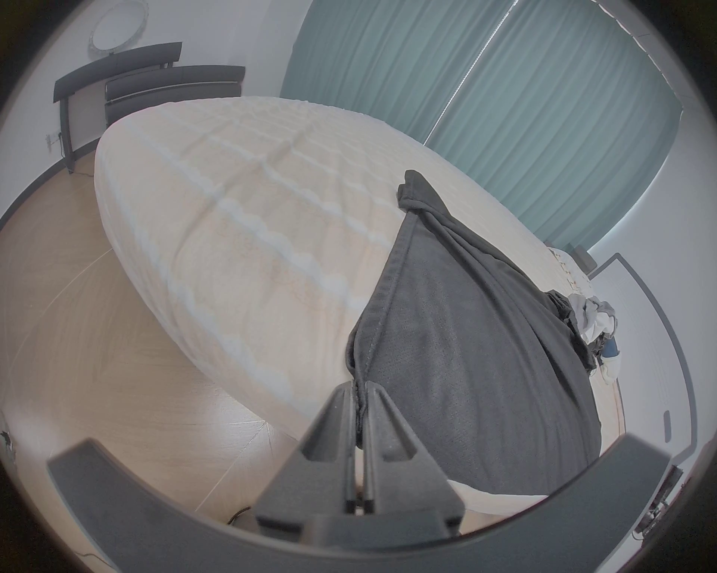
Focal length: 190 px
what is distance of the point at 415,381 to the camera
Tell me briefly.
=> 112 mm or so.
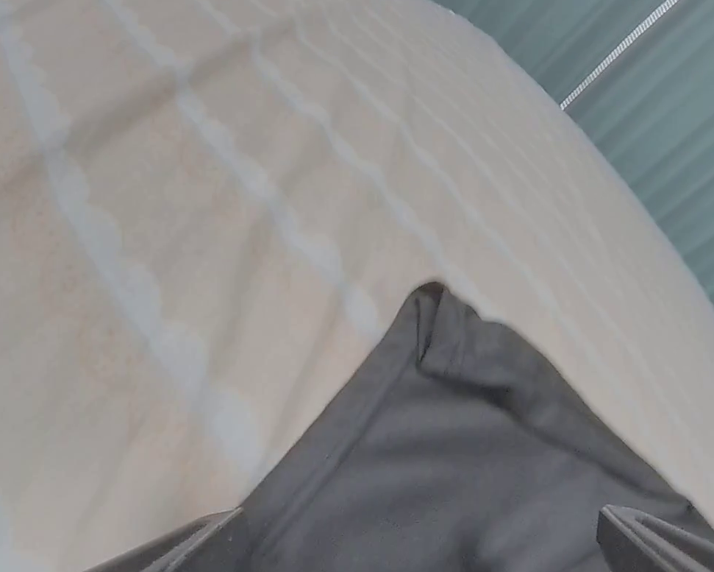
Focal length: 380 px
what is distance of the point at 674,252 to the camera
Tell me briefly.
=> 866 mm or so.
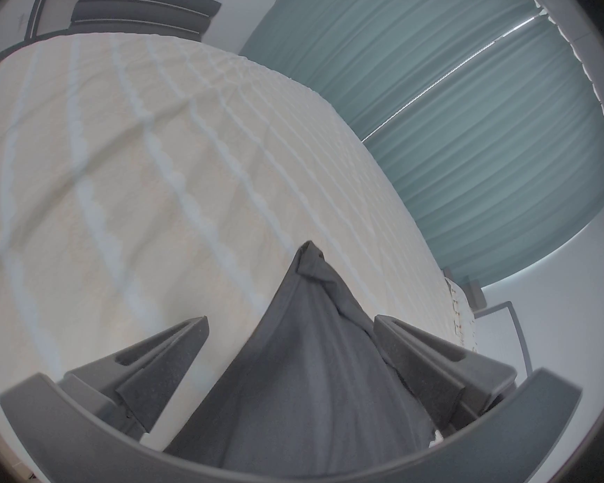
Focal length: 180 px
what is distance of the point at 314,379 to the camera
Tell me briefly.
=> 145 mm or so.
